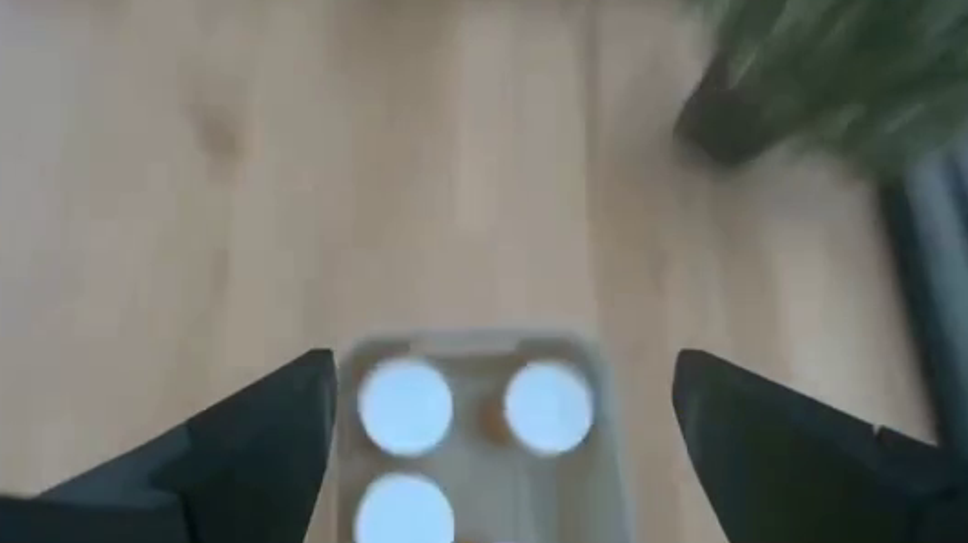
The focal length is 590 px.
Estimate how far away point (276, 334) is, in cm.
33.1
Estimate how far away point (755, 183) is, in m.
0.42
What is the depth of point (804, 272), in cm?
40.6
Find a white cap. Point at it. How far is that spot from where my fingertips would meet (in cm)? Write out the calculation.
Where the fingertips would meet: pixel (495, 383), depth ≈ 10.9 cm
White cap: pixel (405, 520), depth ≈ 25.2 cm
Forward = object depth - fingertip depth = 25.2 - 10.9 = 14.3 cm
Right of the fingertips ≈ -2.5 cm
Down from the fingertips ≈ 8.3 cm
Total distance = √(forward² + right² + down²) = √(14.3² + (-2.5)² + 8.3²) = 16.7 cm
